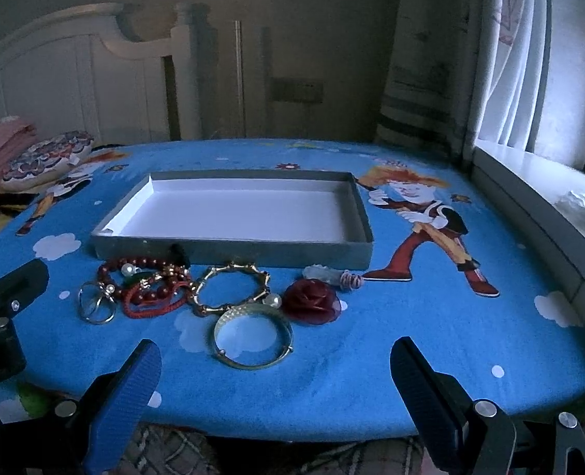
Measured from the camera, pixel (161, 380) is 19.8 cm away.
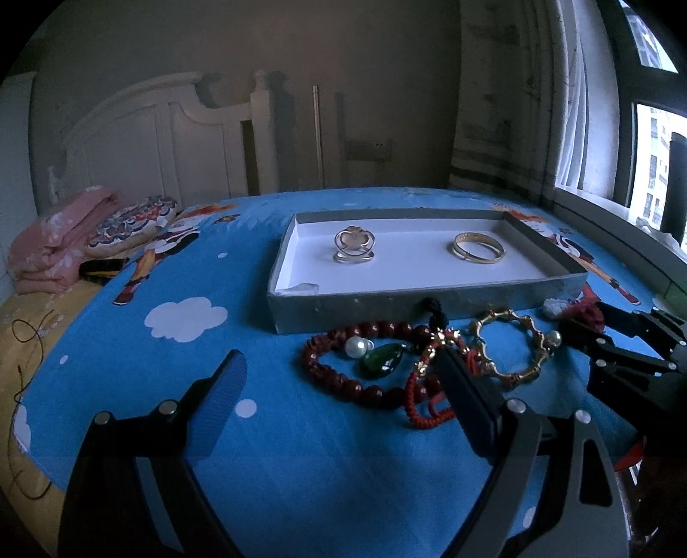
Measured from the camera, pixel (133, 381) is 13.5 cm away.
